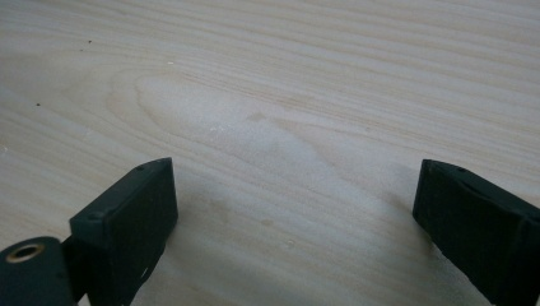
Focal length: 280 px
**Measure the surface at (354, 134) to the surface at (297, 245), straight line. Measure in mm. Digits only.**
52

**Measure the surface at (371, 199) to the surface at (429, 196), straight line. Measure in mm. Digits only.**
23

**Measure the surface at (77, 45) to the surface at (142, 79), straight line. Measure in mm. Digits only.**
46

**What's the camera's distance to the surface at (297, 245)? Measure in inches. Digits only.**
3.7

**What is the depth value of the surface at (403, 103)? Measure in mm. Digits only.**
123

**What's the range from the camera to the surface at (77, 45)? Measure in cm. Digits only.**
14.2

